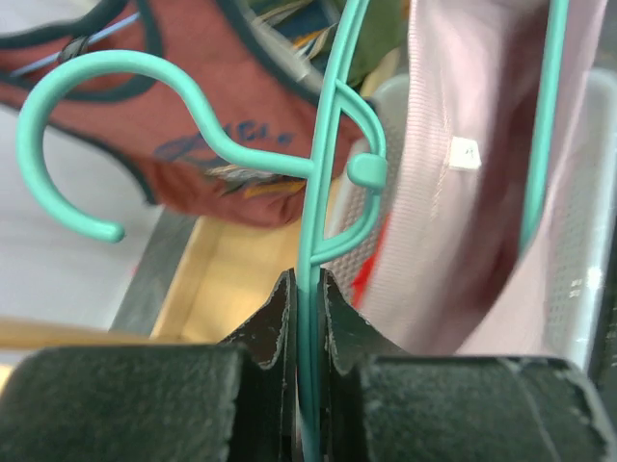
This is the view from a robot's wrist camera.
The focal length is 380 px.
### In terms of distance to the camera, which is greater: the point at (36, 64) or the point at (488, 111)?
the point at (36, 64)

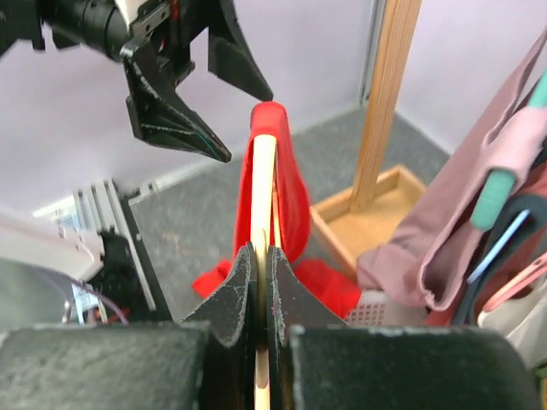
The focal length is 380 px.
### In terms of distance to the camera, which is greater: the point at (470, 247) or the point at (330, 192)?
the point at (330, 192)

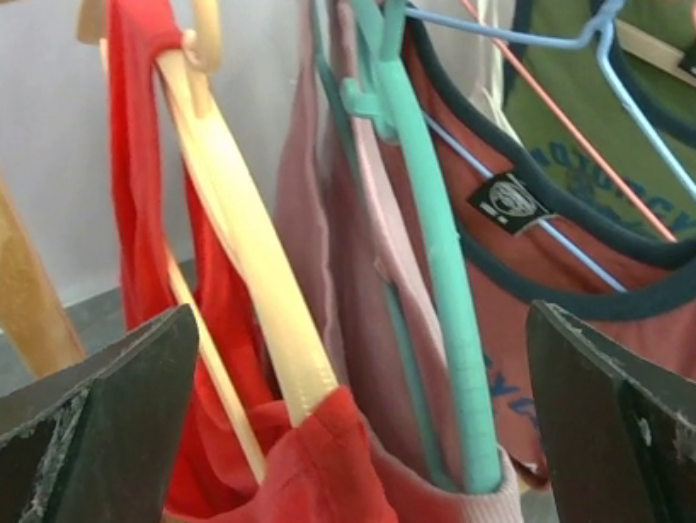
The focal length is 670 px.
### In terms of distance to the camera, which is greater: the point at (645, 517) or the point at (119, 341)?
the point at (119, 341)

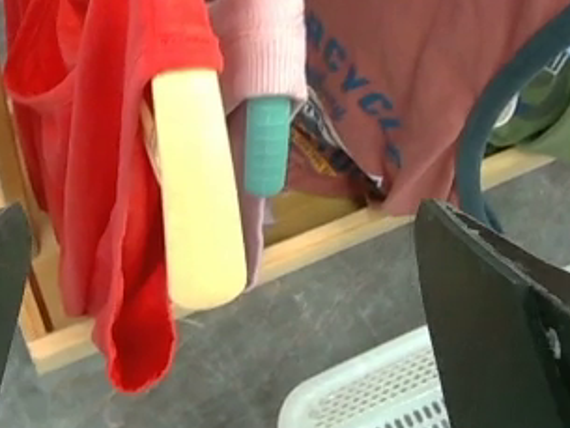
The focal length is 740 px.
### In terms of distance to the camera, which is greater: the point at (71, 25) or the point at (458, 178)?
the point at (458, 178)

